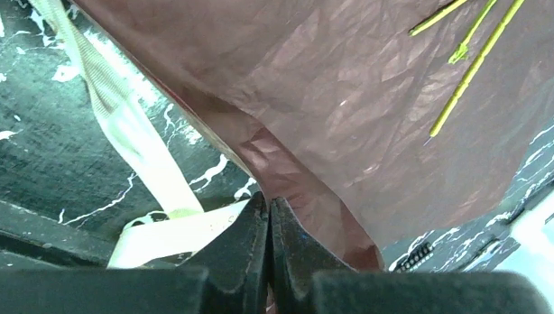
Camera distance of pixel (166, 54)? Approximately 18.5 cm
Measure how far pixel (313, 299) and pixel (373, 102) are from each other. Approximately 26.5 cm
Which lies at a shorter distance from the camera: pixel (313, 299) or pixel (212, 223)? Pixel (313, 299)
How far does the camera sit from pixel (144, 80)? Approximately 19.2 cm
